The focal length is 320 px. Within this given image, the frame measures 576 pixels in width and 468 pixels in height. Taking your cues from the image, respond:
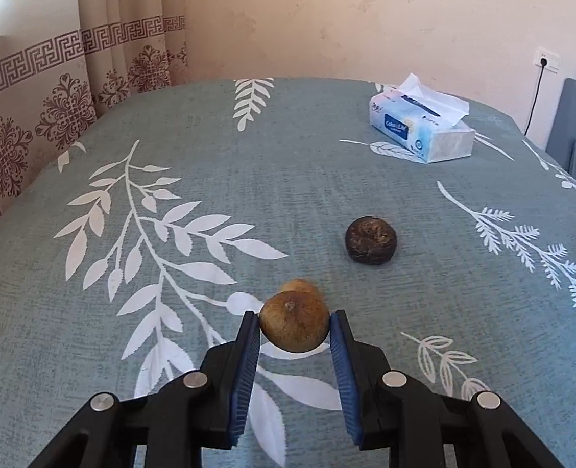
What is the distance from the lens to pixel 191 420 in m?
0.07

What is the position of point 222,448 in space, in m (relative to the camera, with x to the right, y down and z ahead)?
(-0.017, 0.055, 0.066)

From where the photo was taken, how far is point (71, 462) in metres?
0.04

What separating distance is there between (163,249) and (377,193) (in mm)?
200

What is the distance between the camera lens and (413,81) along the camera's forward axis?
1.269ft

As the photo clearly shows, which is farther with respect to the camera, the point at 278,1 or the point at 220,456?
the point at 278,1

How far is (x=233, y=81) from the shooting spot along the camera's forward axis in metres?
0.49

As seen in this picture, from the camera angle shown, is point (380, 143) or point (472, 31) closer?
point (380, 143)

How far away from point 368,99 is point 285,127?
0.17 meters

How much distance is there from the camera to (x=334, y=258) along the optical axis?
23.4 cm

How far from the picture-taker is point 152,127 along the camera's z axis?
40.0 centimetres

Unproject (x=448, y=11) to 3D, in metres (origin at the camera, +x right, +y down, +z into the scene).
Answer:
(0.594, -0.840, 0.848)

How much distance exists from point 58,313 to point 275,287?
16.3cm

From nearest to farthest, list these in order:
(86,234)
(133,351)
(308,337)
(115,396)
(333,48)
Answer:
(115,396) → (308,337) → (133,351) → (86,234) → (333,48)

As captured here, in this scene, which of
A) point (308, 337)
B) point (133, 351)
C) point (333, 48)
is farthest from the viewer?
point (333, 48)

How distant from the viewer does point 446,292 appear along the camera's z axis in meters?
0.21

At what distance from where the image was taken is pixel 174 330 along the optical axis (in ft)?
0.60

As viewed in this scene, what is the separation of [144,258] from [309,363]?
0.15 m

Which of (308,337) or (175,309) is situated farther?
(175,309)

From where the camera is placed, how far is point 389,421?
0.07m

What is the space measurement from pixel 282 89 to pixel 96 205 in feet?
1.11

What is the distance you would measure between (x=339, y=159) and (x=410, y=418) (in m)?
0.30

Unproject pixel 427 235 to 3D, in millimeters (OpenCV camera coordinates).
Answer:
(120, 1, 253)
